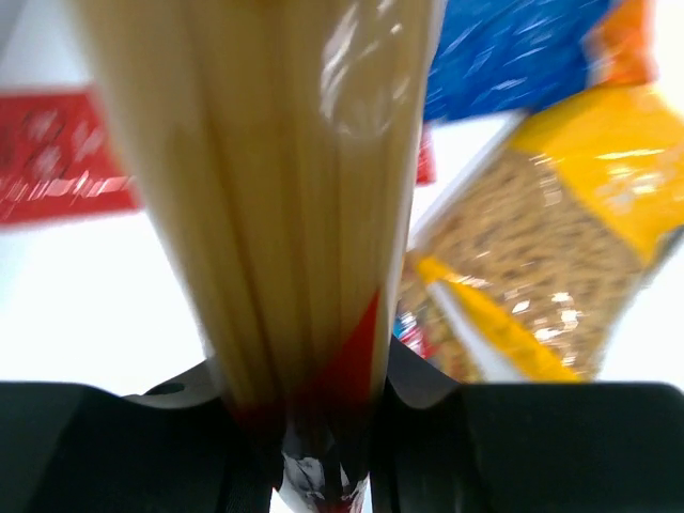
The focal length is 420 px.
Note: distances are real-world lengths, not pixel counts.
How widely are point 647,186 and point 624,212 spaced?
2.8 centimetres

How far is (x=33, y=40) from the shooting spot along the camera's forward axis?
0.26 m

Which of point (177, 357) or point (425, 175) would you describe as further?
point (425, 175)

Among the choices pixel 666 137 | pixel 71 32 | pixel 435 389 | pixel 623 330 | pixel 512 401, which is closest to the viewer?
pixel 512 401

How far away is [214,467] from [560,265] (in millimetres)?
300

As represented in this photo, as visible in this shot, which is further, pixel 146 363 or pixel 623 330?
pixel 623 330

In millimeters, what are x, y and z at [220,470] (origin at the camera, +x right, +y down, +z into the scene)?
(-19, 33, 65)

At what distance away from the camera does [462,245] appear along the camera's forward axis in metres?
0.30

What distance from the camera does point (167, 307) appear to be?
0.951ft

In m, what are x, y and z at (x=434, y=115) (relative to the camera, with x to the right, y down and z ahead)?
(0.066, -0.103, 0.299)

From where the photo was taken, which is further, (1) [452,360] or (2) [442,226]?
(2) [442,226]

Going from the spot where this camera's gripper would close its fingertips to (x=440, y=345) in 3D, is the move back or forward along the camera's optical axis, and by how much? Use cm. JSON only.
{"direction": "forward", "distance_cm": 12.6}

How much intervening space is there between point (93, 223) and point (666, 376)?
19.77 inches

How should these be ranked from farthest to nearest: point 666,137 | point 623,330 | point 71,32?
point 623,330 → point 666,137 → point 71,32

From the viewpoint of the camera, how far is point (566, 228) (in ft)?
1.01

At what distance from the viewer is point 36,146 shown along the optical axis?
0.796 feet

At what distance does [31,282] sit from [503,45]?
1.168 ft

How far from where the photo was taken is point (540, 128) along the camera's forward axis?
1.056 ft

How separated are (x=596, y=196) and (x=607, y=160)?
2.8 centimetres

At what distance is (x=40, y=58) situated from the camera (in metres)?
0.26

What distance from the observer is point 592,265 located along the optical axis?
308 mm

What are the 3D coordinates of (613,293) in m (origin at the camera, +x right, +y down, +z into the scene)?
(0.201, 0.024, 0.307)

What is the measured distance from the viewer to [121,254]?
28.1cm

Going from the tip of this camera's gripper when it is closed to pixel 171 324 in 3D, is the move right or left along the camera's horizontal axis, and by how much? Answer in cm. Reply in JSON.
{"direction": "left", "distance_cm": 11.3}

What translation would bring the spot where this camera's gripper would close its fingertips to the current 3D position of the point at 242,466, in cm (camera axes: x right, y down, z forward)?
(-1.2, 2.1, -7.2)

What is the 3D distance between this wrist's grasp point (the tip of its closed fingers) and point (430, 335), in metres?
0.14
